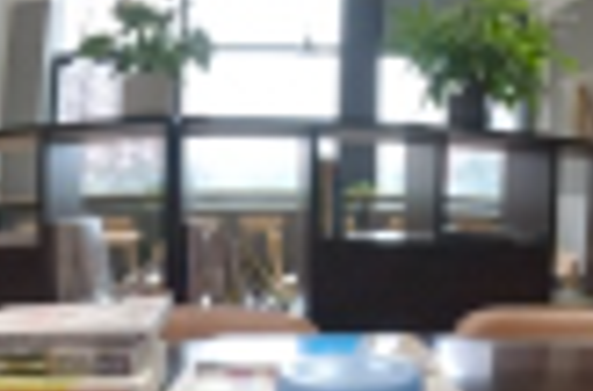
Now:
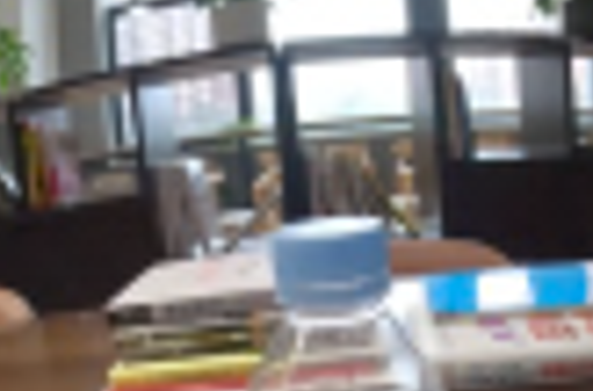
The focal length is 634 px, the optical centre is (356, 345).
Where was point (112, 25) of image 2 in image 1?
[56, 73]
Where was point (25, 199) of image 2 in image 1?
out of view
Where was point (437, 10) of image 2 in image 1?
[368, 89]
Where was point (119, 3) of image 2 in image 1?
[66, 52]
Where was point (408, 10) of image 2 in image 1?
[339, 88]
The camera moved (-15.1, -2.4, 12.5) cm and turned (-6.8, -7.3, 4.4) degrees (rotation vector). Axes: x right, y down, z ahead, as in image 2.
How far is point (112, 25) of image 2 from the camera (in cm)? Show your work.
Match in image 1: (56, 73)
Lens distortion: too large to triangulate
Estimated depth ~ 540.1 cm
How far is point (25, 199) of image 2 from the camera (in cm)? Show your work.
Match in image 1: out of view, so can't triangulate
Estimated depth ~ 154.6 cm
